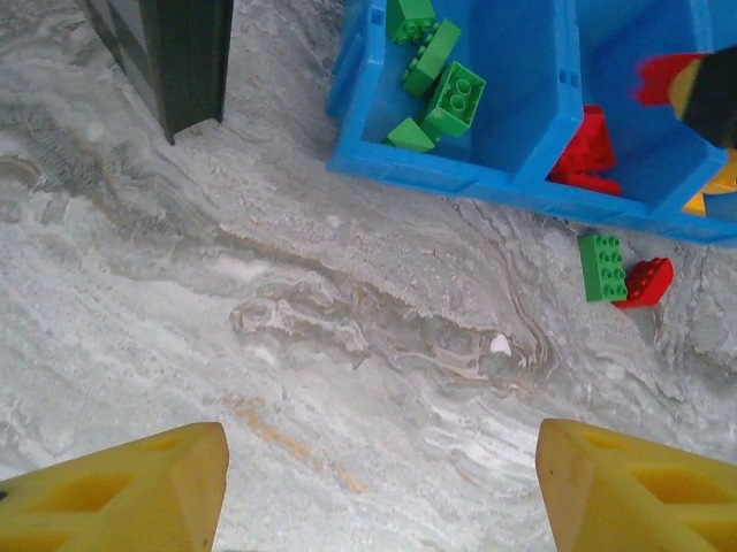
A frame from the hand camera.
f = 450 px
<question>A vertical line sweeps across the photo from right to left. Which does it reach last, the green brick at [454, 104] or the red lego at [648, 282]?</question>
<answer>The green brick</answer>
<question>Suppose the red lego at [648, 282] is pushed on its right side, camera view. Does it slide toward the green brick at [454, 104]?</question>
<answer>Yes</answer>
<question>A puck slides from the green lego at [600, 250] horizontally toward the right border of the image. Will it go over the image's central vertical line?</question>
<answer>No</answer>
